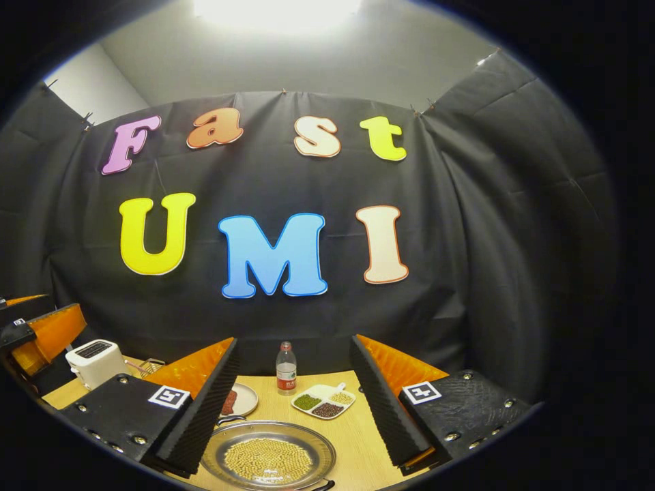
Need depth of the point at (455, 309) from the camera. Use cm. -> 69.5 cm
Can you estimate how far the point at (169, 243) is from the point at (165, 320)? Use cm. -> 31.2 cm
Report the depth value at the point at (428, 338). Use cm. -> 70.5 cm
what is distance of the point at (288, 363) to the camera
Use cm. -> 53.6 cm
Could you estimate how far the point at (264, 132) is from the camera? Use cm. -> 72.3 cm
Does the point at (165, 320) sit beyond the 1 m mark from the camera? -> no
